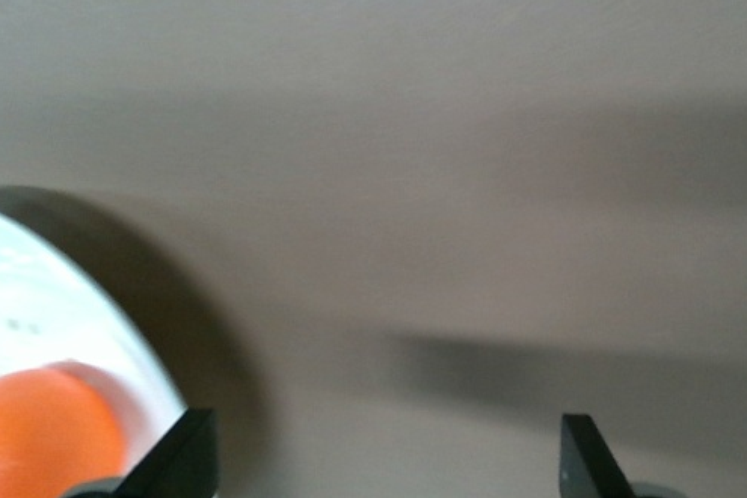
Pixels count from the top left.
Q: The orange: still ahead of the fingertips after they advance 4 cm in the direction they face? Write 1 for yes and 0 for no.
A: 1
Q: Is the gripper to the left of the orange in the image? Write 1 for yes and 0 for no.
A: 0
